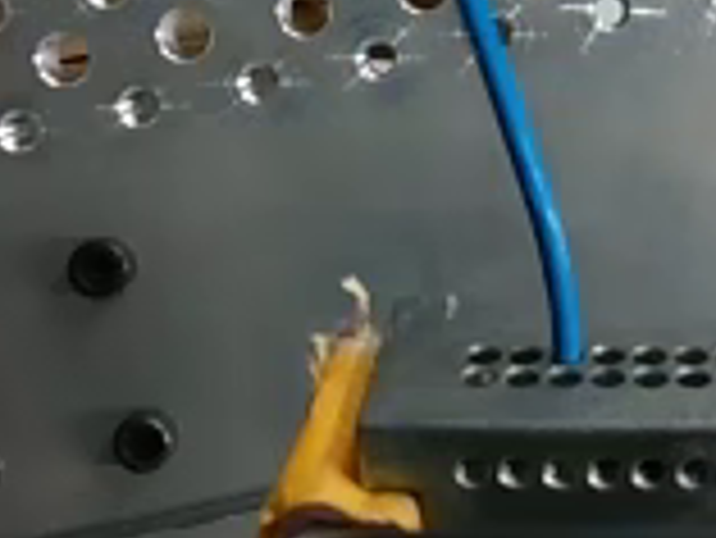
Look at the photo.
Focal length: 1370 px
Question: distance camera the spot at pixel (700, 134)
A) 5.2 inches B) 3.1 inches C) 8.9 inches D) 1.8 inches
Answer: C

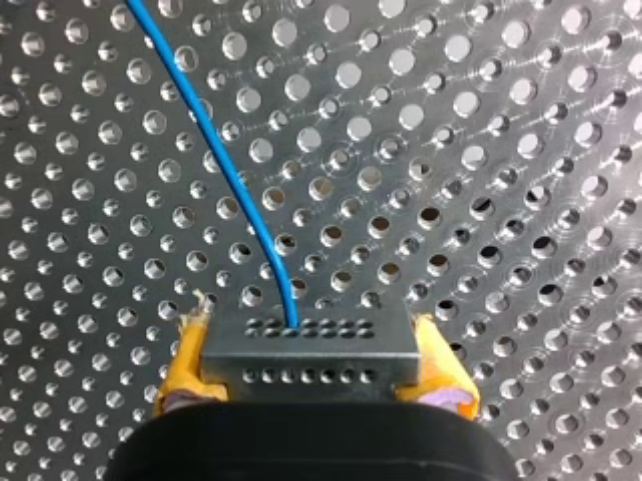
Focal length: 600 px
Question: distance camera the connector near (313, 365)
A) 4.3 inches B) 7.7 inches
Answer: A

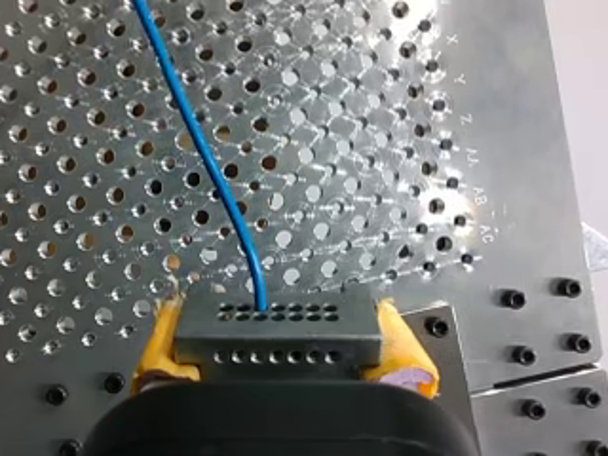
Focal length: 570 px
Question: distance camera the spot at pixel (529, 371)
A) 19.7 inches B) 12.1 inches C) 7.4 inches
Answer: B

